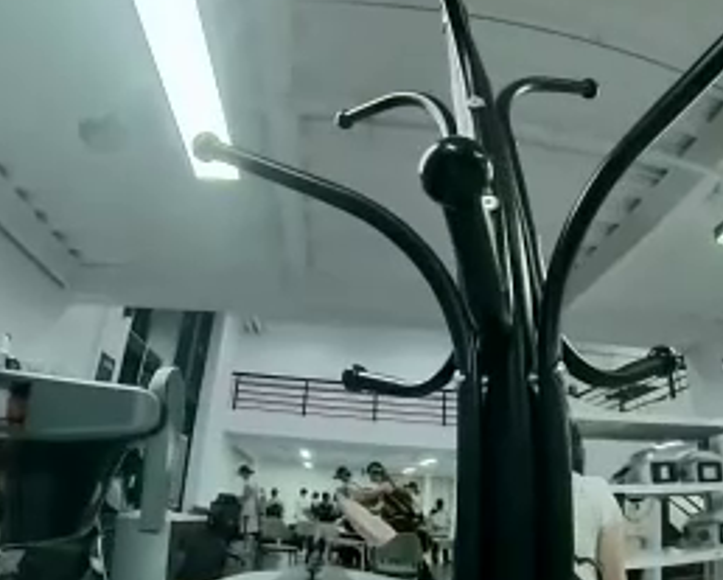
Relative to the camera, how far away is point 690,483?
87.96 inches

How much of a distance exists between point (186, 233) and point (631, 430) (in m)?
3.17

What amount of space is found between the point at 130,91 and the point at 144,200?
0.81m

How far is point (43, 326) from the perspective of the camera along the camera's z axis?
264.4 cm

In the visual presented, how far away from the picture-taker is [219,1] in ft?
4.68

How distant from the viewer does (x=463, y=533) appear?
18.2cm

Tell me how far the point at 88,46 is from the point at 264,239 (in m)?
1.52

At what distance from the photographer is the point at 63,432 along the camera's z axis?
184 mm

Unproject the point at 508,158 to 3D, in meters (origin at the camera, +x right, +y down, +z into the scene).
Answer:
(0.099, -0.090, 0.282)

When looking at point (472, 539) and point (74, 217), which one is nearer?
point (472, 539)

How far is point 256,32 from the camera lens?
154.9 cm

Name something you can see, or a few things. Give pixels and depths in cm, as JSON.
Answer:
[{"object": "coat rack", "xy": [503, 343], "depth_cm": 20.9}]

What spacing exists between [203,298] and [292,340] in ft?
4.05

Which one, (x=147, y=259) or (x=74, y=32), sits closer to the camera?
(x=74, y=32)

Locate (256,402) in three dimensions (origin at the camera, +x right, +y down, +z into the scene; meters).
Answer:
(-0.951, 1.012, 3.660)

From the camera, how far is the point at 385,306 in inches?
122.36

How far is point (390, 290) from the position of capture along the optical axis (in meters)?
3.15

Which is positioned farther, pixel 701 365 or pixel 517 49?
pixel 701 365
